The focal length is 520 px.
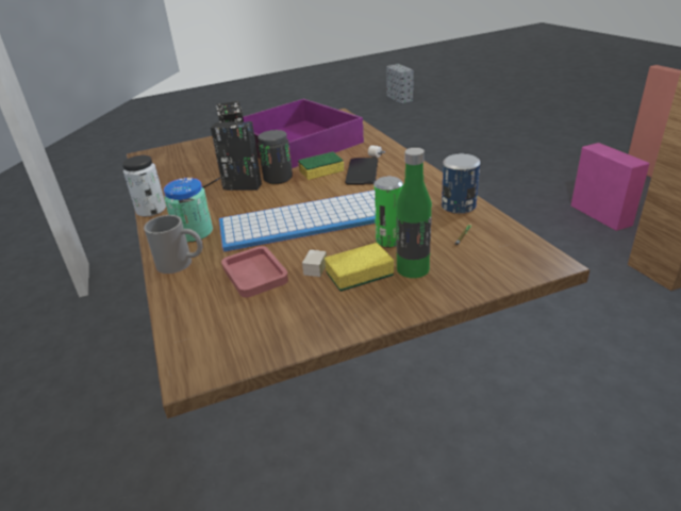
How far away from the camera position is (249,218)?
115.7 cm

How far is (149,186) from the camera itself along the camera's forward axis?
3.927 feet

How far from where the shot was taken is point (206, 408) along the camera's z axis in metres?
1.721

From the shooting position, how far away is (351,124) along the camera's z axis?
148.3 cm

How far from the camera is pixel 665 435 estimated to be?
61.27 inches

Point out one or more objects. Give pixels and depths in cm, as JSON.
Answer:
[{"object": "jar", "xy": [144, 185], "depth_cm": 118.9}, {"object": "phone", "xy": [362, 171], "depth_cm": 134.6}, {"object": "can", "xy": [386, 210], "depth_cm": 100.0}]

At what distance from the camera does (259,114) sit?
162.1 centimetres

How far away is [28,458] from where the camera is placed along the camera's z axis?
5.202 feet

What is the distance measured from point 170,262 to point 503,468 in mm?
1085

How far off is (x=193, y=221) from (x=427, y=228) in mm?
494

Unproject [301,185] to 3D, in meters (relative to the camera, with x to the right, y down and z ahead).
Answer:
(-0.098, -0.177, 1.322)

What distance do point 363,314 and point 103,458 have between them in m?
1.160

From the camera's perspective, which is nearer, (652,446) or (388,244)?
(388,244)

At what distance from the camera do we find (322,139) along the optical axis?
4.734 feet

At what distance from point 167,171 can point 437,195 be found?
760 millimetres

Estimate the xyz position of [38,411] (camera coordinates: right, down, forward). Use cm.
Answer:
(-104.0, 53.8, 174.5)

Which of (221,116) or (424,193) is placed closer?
(424,193)

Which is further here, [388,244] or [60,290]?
[60,290]
